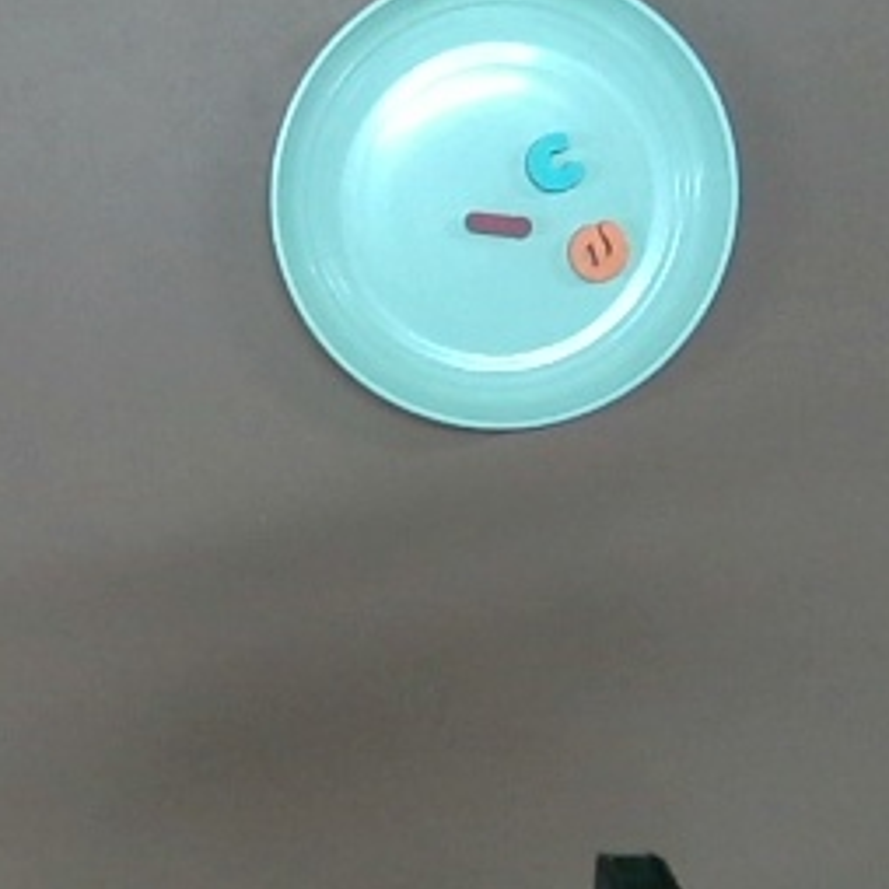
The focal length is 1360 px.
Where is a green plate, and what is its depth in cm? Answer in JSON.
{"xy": [418, 120], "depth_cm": 58.5}
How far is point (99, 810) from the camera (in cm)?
63.3
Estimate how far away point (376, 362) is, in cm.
58.9
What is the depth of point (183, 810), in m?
0.632
